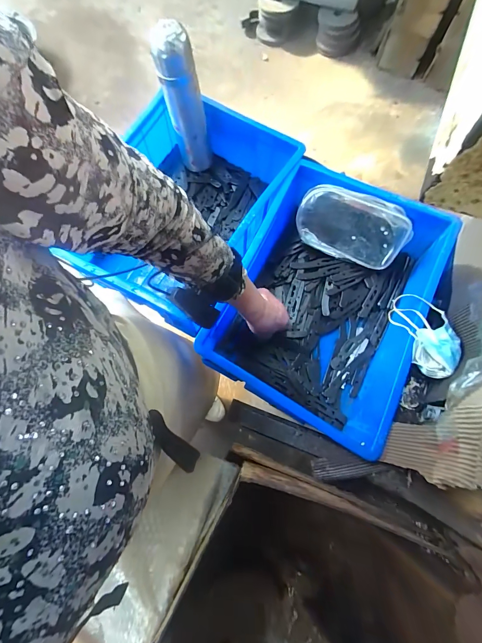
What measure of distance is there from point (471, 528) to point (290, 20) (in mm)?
2308

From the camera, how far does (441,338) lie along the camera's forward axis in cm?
41.6

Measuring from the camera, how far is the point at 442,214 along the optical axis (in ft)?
1.603

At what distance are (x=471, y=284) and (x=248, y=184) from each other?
0.466 metres

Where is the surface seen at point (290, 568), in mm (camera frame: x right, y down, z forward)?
(69, 342, 418)

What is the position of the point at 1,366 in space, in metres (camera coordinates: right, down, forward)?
(-0.091, 0.017, 0.114)

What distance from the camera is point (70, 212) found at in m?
0.161

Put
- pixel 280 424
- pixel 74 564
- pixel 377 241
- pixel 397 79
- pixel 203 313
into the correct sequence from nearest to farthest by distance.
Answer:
1. pixel 74 564
2. pixel 203 313
3. pixel 280 424
4. pixel 377 241
5. pixel 397 79

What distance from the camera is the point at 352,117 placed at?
1.539 metres

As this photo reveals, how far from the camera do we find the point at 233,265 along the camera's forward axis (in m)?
0.373

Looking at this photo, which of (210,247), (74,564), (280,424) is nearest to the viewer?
(74,564)

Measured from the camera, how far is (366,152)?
1.519 meters

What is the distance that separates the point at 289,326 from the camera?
0.578 meters

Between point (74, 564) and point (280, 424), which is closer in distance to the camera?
point (74, 564)

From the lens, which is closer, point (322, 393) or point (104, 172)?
point (104, 172)

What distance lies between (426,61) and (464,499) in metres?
2.081

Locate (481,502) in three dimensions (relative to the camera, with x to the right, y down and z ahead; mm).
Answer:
(257, 193, 321)

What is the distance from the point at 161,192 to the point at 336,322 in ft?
1.398

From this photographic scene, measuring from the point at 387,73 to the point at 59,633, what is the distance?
7.513ft

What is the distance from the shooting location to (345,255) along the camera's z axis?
57.7cm

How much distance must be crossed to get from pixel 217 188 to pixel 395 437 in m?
0.572

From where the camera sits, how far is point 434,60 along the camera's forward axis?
149.7cm

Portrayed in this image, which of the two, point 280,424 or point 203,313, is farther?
point 280,424
